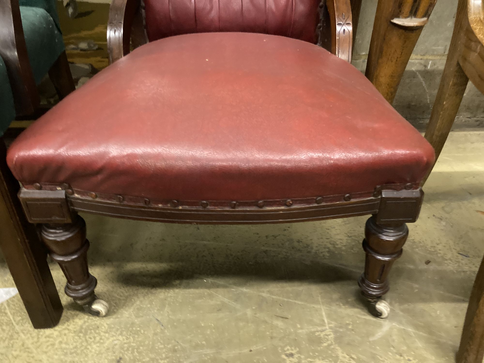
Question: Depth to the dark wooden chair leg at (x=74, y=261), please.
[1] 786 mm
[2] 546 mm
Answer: [1] 786 mm

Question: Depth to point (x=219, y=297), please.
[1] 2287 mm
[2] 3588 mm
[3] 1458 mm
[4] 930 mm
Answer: [4] 930 mm

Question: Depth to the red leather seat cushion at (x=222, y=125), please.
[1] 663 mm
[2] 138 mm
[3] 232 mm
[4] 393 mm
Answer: [1] 663 mm

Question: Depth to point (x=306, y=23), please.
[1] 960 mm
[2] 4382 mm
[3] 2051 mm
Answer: [1] 960 mm

